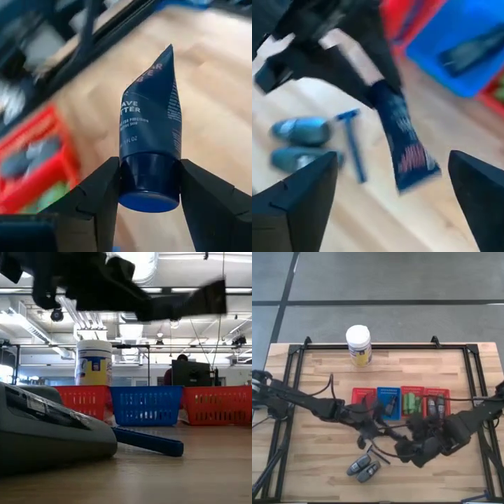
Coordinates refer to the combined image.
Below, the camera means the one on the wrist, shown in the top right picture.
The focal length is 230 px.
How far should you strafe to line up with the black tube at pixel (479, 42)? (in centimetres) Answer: Right 13.5 cm
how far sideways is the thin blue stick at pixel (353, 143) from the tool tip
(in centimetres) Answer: Left 4.8 cm
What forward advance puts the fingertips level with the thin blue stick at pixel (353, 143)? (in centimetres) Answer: 23.2 cm
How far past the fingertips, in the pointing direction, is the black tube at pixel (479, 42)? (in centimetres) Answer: 24.7 cm
